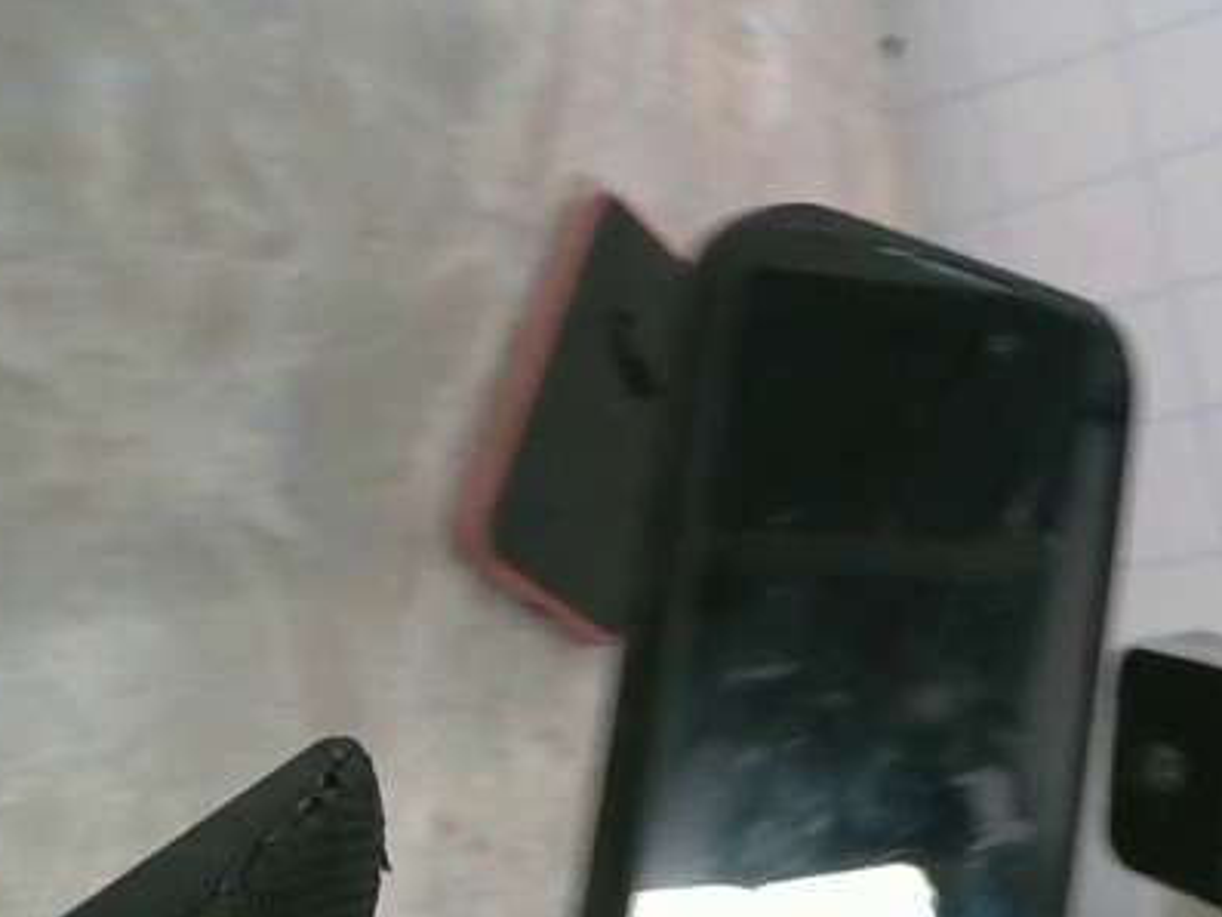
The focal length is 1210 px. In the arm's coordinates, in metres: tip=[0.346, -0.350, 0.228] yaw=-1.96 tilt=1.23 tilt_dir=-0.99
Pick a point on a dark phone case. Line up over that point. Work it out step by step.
Dark phone case: at (740, 247)
Where the gripper would land: left of the picture
Gap right in the picture ~ 0.005 m
Gap up in the picture ~ 0.055 m
Picture right, in the arm's axes = (cos(yaw), sin(yaw)) = (cos(-1.96), sin(-1.96)) = (-0.379, -0.925)
Picture up, in the arm's axes = (-sin(yaw), cos(yaw)) = (0.925, -0.379)
Move = gap right * picture right + gap up * picture up = 0.005 * (-0.379, -0.925) + 0.055 * (0.925, -0.379) = (0.049, -0.025) m
Goal = tip + move = (0.346, -0.350) + (0.049, -0.025) = (0.395, -0.375) m
Distance to move = sqrt(0.049**2 + (-0.025)**2) = 0.055 m
Lined up already (within 0.02 m)? 0.055 >= 0.02, so no
